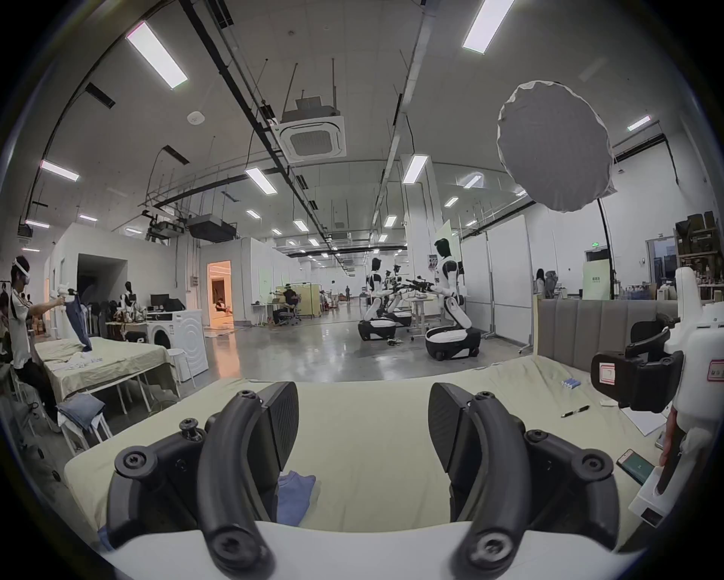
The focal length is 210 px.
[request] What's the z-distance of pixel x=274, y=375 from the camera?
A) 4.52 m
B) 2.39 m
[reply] B)
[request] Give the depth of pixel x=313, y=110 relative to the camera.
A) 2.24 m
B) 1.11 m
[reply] A)
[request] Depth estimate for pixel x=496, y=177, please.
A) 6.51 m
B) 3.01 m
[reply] A)
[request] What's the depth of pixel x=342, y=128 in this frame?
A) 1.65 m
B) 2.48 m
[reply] B)
